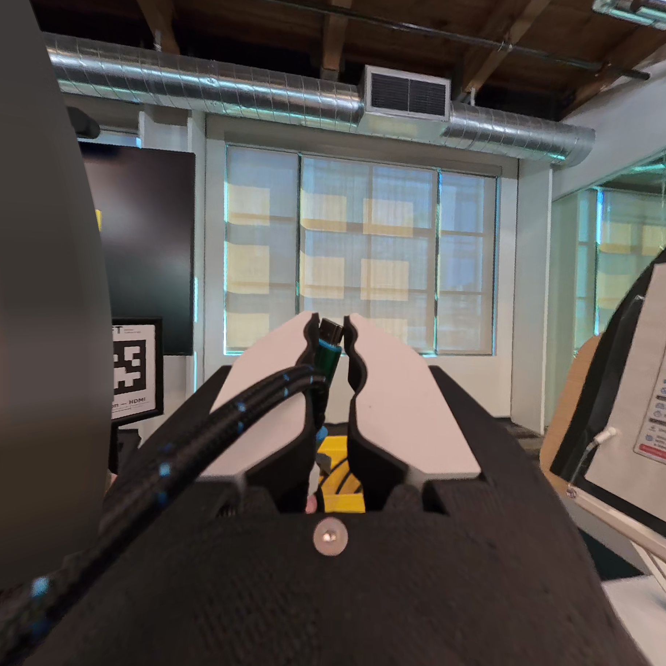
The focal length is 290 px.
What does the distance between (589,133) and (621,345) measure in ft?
11.338

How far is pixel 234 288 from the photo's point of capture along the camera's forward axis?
2.903 meters

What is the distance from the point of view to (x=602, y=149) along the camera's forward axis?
8.426 ft

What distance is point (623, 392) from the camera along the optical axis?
357mm

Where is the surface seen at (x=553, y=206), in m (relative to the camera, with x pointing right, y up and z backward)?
(2.371, 1.354, -3.137)

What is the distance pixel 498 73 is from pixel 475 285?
6.479 ft

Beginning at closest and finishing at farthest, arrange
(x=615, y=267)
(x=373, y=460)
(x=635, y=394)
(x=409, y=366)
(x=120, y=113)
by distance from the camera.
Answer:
(x=373, y=460), (x=409, y=366), (x=635, y=394), (x=120, y=113), (x=615, y=267)

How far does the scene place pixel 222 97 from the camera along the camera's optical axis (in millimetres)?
2155

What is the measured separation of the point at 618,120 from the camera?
243.2 cm

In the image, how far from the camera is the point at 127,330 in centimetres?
83.6

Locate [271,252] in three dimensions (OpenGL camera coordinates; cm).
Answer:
(-62.1, 80.7, -295.5)

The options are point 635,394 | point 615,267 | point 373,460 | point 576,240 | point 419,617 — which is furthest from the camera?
point 615,267

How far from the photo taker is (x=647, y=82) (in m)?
2.236

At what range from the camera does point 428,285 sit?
326.4 centimetres

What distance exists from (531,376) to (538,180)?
204.7 centimetres

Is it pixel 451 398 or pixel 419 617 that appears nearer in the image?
pixel 419 617

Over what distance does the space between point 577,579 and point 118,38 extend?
374.6 cm

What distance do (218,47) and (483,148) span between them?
2415 millimetres

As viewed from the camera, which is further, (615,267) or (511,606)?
(615,267)

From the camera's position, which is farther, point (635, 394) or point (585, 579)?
point (635, 394)

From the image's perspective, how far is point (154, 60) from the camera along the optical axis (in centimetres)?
201.8

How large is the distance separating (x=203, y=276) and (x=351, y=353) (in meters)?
3.015

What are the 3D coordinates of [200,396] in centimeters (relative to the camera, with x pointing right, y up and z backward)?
(-3.8, -1.8, -8.4)
